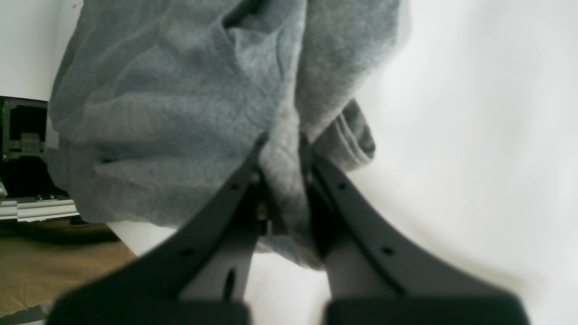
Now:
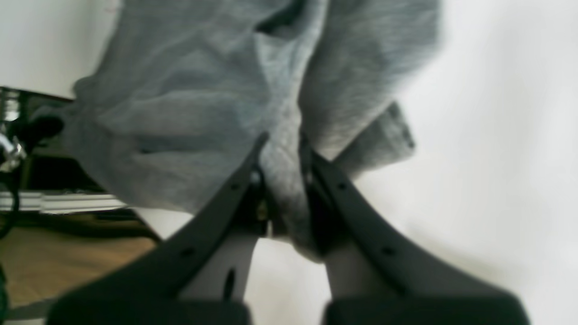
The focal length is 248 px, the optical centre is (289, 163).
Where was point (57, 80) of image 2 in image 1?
[24, 82]
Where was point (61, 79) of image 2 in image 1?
[28, 81]
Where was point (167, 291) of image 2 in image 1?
on the gripper
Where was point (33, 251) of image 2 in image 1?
[7, 262]
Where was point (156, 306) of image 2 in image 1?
on the gripper
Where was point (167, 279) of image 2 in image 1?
on the gripper
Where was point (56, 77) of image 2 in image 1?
[22, 79]
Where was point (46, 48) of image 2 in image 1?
[9, 49]
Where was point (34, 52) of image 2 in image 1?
out of view
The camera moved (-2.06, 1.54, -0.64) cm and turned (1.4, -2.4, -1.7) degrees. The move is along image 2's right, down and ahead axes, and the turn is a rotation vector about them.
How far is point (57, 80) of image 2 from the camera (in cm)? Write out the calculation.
In image 1: (24, 82)
Lens distortion: too large to triangulate
Depth by eye ~ 70.4 cm
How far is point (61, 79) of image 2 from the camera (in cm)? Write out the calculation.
In image 1: (28, 81)
Lens distortion: too large to triangulate
Depth by eye ~ 70.7 cm
